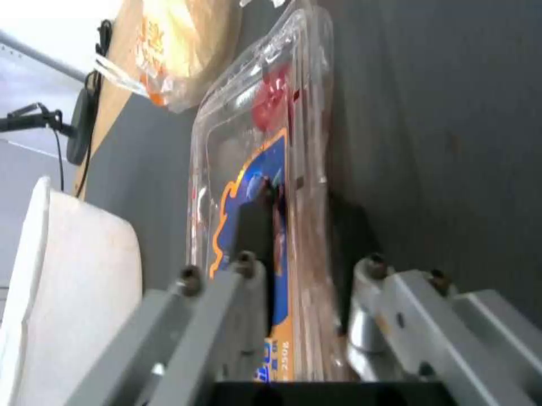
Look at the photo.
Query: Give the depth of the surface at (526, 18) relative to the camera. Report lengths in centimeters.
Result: Roughly 9.3 cm.
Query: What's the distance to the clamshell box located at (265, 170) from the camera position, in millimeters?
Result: 147 mm.
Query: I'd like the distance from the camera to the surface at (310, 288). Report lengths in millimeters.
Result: 115 mm or so.
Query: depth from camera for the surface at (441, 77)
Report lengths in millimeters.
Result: It's about 109 mm away.
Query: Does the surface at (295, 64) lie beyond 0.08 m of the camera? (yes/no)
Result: yes
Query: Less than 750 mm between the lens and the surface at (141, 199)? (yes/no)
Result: yes
